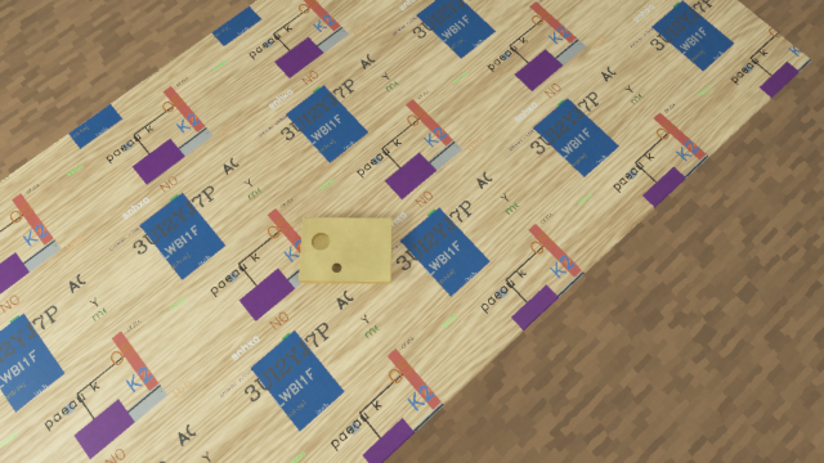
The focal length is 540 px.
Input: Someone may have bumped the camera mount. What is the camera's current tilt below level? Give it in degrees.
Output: 75
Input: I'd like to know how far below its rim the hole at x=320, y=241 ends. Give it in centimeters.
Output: 1.1
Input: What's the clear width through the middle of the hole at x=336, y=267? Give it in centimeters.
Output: 1.1
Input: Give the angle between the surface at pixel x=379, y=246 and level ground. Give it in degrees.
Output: 0
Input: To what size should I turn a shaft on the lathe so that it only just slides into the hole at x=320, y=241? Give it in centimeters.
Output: 2.1
